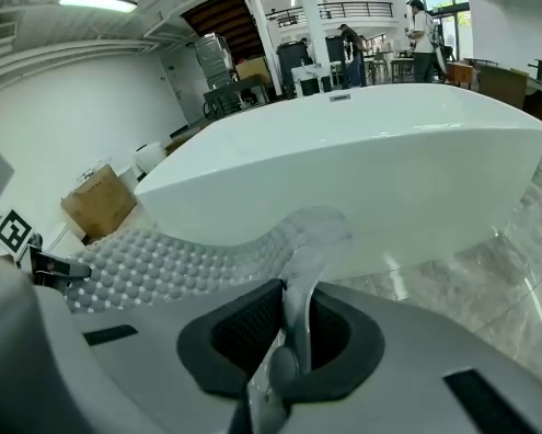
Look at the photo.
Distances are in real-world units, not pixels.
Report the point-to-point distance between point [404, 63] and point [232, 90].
10.1ft
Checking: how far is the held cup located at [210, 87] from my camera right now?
no held cup in view
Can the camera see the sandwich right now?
no
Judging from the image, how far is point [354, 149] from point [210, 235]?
1.4ft
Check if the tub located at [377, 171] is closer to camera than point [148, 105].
yes
